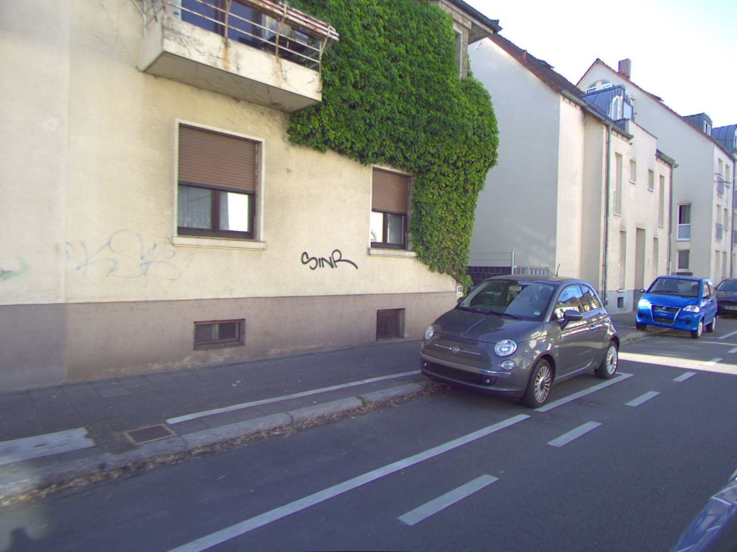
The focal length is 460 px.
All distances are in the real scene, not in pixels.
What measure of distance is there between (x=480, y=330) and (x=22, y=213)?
17.8ft

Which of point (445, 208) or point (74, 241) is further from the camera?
point (445, 208)

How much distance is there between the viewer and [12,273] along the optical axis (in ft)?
16.6

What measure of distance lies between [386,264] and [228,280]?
3.34 meters

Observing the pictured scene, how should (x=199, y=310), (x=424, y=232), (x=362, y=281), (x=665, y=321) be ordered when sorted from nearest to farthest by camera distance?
(x=199, y=310), (x=362, y=281), (x=424, y=232), (x=665, y=321)

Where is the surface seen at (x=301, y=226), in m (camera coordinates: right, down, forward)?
(-1.13, -0.81, 7.69)

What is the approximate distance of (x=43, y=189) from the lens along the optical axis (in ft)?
17.1

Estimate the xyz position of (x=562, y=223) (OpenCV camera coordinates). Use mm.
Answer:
(6355, -1649, 15132)

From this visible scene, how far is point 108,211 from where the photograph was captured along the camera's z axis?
18.7 feet

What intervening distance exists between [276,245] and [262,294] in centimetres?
78

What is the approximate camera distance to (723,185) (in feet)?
91.2

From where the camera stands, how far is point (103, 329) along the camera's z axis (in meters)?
5.68

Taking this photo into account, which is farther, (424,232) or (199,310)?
(424,232)

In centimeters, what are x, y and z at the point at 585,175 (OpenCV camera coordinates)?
(761, -340, 1621)

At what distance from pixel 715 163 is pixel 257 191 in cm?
3010

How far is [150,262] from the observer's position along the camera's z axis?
6066mm

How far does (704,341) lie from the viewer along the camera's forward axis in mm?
10725

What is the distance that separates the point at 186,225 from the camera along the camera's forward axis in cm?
654

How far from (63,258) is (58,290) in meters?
0.37

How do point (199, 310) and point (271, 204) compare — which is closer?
point (199, 310)

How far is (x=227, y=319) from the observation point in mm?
6846

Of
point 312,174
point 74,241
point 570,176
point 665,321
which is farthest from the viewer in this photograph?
point 570,176

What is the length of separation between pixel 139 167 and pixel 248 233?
1.82 metres
